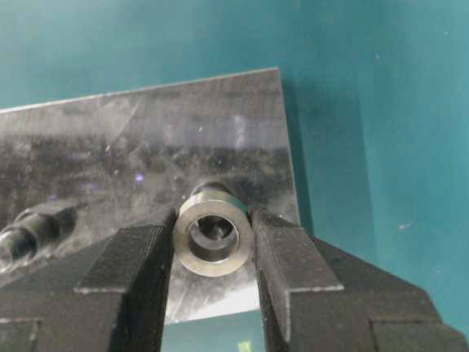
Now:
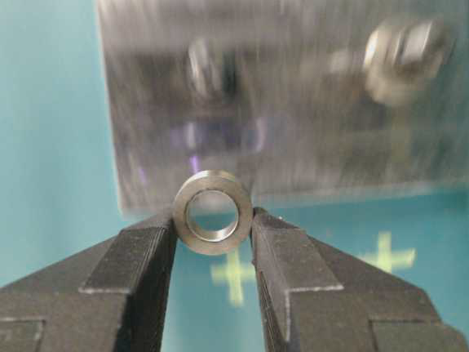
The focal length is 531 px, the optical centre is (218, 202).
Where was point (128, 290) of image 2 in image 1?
on the gripper
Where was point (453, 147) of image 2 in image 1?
hidden
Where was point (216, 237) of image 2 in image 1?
moved
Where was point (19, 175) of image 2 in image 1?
out of view
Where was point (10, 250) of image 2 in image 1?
out of view
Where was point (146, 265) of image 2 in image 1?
on the gripper
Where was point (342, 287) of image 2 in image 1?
on the gripper
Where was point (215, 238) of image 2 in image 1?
moved
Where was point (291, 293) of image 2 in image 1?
on the gripper
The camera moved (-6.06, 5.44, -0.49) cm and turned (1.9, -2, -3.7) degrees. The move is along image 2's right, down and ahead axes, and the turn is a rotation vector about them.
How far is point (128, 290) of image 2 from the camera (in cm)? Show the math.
Match in image 1: it moves with the camera, so can't triangulate
Estimated depth ≈ 9.7 cm
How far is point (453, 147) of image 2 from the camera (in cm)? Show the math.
Match in image 1: hidden, so can't triangulate
Estimated depth ≈ 22.4 cm
